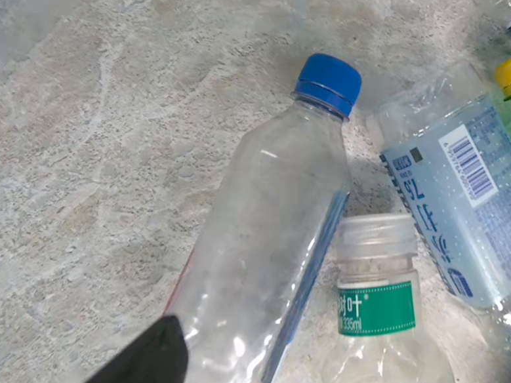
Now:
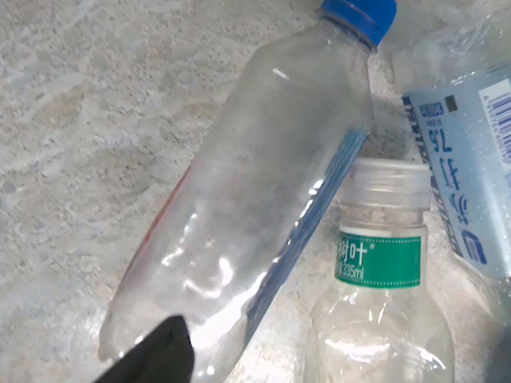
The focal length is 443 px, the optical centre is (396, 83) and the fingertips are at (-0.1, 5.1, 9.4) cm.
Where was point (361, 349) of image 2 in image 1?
out of view
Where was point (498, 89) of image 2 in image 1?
[456, 135]
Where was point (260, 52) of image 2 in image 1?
[246, 138]
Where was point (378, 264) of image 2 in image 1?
[374, 313]
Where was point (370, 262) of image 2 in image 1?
[367, 312]
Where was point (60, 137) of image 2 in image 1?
[80, 243]
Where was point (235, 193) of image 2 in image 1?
[240, 269]
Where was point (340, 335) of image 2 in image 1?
out of view
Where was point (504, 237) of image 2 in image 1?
[484, 267]
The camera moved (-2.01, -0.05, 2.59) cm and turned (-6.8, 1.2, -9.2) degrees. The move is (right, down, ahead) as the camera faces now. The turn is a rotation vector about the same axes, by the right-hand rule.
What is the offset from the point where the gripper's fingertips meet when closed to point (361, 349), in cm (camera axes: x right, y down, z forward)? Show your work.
Same point in image 1: out of view, so can't triangulate
Depth ≈ 18.4 cm
Right of the camera ≈ -1.5 cm
Down from the camera ≈ 10.3 cm
Offset = (right, down, depth) - fingertips = (-1.5, 10.3, 18.4) - (-0.1, 5.1, 9.4) = (-1.4, 5.2, 9.0) cm
Between the fingers? no
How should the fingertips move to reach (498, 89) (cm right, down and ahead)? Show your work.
Same point in image 1: (456, 135)
Lens distortion: small
Without the rotation = (456, 135) rotated by (6.8, -1.2, 9.2) degrees = (441, 90)
Parallax in x = 441 - 498 = -57 px
Pixels from centre = 441 - 396 = 45 px
Depth = (focal length × move right - pixels from centre × move ahead) / parallax = (443 × (-2.01) - 45 × 2.59) / (-57) = (-890.43 - 116.55) / (-57) = -1006.98 / (-57) = 17.7 cm
Right of the camera = (x - centre x) × depth / focal length = (498 - 396) × 17.7 / 443 = 4.1 cm
Down from the camera = (y - centre y) × depth / focal length = (89 - 83) × 17.7 / 443 = 0.2 cm
Offset = (right, down, depth) - fingertips = (4.1, 0.2, 17.7) - (-0.1, 5.1, 9.4) = (4.2, -4.9, 8.3) cm
Between the fingers? no
